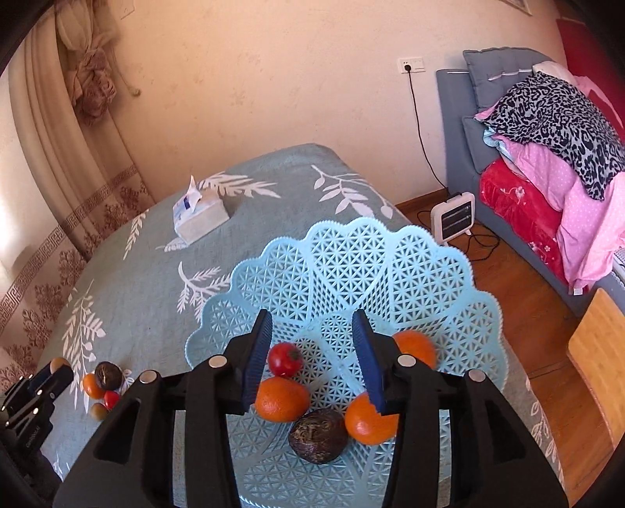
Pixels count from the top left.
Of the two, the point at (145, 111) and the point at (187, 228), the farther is the point at (145, 111).
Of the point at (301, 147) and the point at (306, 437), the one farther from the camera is the point at (301, 147).
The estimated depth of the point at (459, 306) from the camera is 5.3 inches.
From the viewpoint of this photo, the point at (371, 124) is 42.9 inches away.
